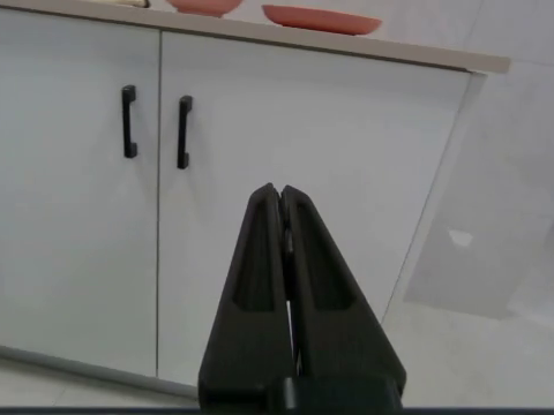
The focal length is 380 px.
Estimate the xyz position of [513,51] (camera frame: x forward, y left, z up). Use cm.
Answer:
(97.7, -59.0, 39.3)

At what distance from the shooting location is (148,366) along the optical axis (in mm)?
751

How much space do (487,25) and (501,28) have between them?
33 millimetres

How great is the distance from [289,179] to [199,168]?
0.134m

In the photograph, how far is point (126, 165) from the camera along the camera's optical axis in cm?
56.4

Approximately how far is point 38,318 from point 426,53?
31.92 inches

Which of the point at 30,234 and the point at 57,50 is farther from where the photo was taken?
the point at 30,234

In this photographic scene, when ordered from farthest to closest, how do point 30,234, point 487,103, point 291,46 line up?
point 487,103
point 30,234
point 291,46

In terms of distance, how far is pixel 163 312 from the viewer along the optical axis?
26.93 inches

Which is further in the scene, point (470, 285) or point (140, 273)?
point (470, 285)

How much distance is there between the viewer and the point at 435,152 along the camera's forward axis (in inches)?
19.74

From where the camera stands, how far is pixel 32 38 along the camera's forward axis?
0.490 metres

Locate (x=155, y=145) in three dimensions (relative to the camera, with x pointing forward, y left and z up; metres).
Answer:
(0.542, 0.180, 0.090)

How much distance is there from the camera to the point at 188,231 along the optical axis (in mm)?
603

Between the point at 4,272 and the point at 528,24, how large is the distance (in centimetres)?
129.6

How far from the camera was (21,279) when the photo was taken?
677 millimetres

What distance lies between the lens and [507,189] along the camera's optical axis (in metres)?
1.142

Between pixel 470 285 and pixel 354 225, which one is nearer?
pixel 354 225

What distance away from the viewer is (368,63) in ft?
1.520

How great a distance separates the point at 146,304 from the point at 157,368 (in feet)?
0.540

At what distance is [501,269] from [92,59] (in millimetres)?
1296

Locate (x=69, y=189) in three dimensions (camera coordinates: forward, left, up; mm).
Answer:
(598, 343, 29)

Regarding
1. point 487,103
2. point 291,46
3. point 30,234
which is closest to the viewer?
point 291,46
